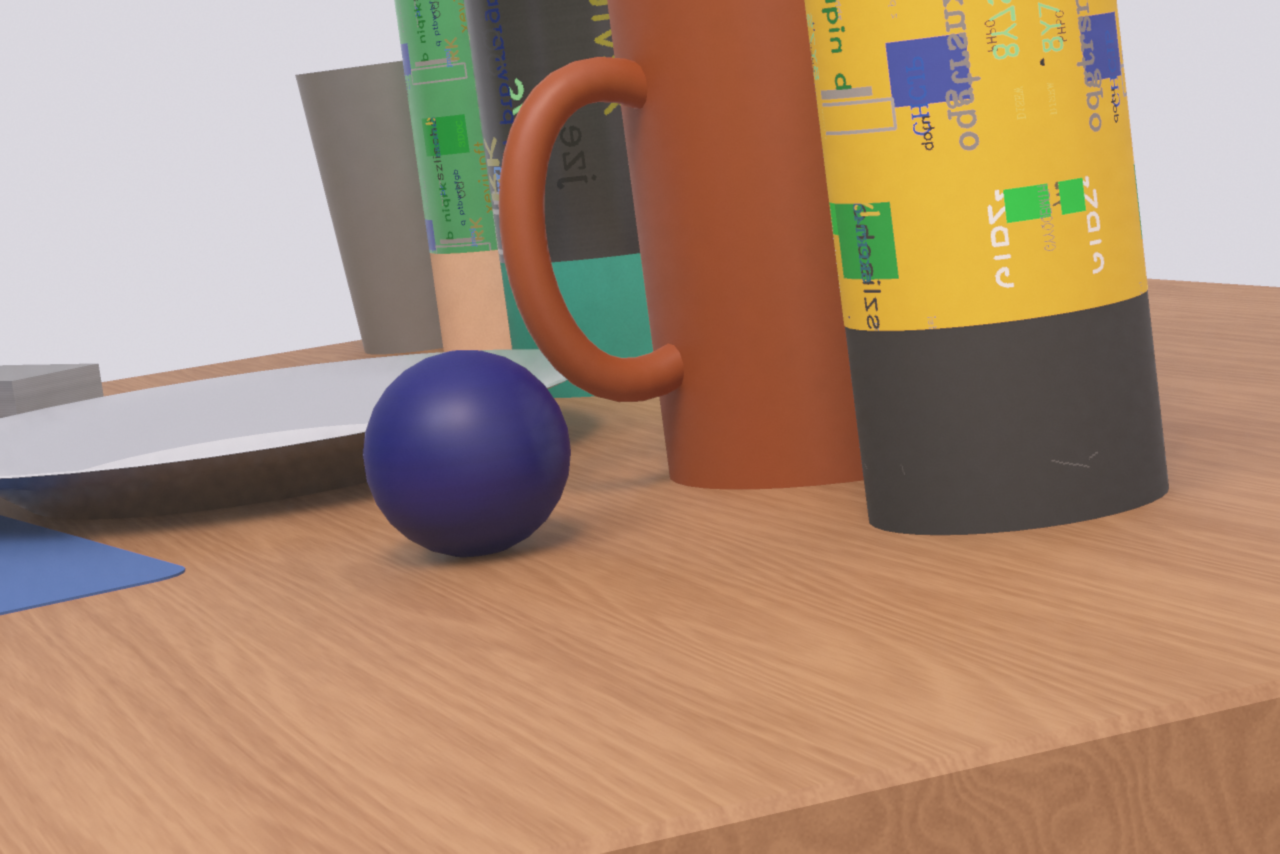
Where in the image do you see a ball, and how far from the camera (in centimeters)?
(466,453), 58.6 centimeters

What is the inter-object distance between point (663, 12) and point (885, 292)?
0.11m

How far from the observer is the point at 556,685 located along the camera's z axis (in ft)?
1.56

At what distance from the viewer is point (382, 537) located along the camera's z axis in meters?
0.65

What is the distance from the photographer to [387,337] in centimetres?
106.0

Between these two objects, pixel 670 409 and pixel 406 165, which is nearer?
pixel 670 409

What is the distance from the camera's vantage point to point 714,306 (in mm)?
646

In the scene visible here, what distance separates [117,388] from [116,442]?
248mm

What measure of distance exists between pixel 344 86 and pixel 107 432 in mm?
246

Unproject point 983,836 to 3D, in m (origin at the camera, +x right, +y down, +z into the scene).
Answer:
(0.047, 0.056, 0.402)

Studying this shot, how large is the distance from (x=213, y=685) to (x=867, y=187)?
156 mm

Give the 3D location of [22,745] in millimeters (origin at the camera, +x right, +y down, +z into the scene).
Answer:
(-102, 53, 485)

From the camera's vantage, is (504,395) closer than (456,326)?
Yes

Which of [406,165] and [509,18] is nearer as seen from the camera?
[509,18]

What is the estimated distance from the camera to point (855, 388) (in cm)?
58.0

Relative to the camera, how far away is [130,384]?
1.08 m

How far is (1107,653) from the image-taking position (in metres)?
0.45

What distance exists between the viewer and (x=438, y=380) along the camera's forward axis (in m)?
0.59
